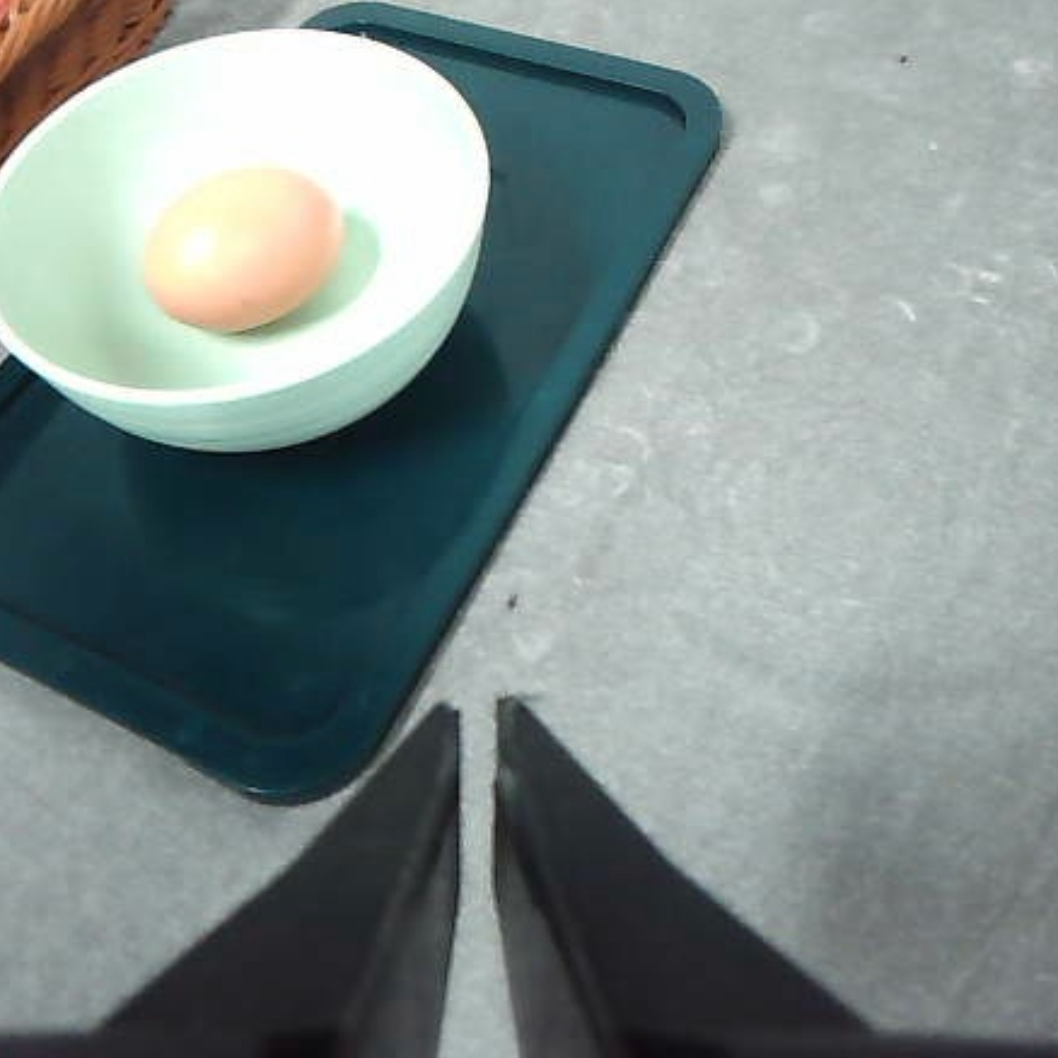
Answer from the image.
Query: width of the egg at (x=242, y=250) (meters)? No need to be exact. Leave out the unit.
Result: 0.06
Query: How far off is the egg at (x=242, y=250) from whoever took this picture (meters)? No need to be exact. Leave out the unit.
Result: 0.29
